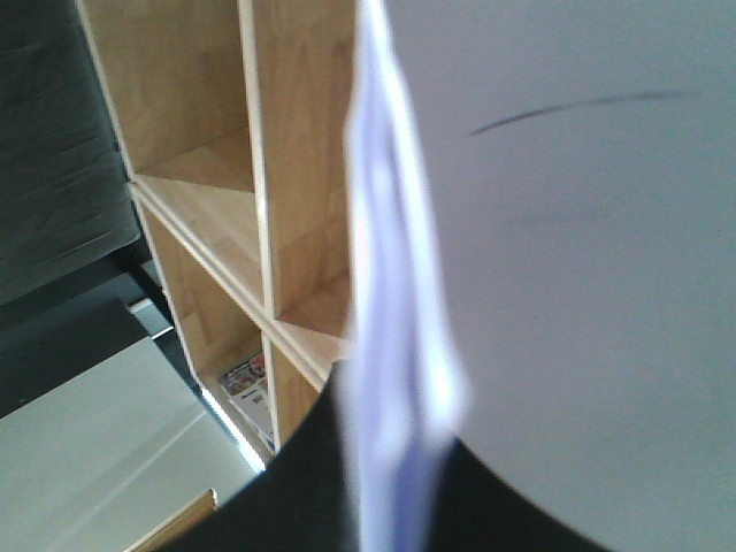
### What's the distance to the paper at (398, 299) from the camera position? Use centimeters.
About 11 centimeters.

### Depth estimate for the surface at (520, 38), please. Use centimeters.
Approximately 24 centimeters.

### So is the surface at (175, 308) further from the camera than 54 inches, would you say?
no

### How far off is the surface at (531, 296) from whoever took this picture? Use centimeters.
22 centimeters or so.

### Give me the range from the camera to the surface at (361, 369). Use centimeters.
11 centimeters from the camera.

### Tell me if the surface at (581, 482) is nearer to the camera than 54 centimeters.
yes

